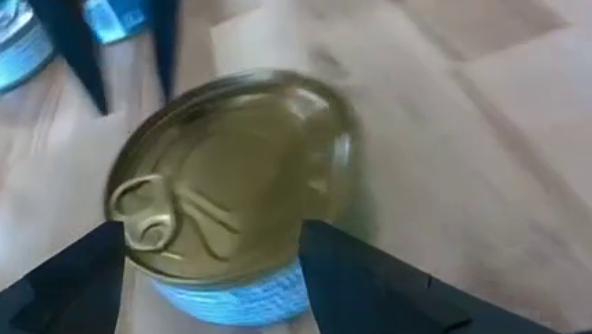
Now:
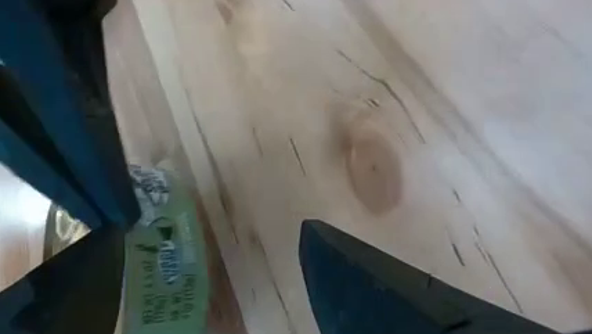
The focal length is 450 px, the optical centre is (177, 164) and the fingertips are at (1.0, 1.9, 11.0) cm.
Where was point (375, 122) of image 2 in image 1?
[536, 279]
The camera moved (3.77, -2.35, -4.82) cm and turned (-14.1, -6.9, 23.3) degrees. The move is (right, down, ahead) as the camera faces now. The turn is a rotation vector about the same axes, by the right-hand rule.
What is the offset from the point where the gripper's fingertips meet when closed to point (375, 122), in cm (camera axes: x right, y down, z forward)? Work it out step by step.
Same point in image 1: (536, 279)
Lens distortion: small
Corrected for the turn = (536, 279) rotated by (14.1, 6.9, -23.3) degrees = (633, -5)
Disparity in x = 633 - 375 = 258 px
Pixels from centre = 633 - 177 = 456 px
Depth = (focal length × move right - pixels from centre × move ahead) / disparity = (450 × 3.77 - 456 × (-4.82)) / 258 = (1696.5 - (-2197.92)) / 258 = 3894.42 / 258 = 15.1 cm
Right of the camera = (x - centre x) × depth / focal length = (375 - 177) × 15.1 / 450 = 6.6 cm
Down from the camera = (y - centre y) × depth / focal length = (122 - 164) × 15.1 / 450 = -1.4 cm
Offset = (right, down, depth) - fingertips = (6.6, -1.4, 15.1) - (1.0, 1.9, 11.0) = (5.6, -3.3, 4.1) cm
Is that point where the fingertips would close? no
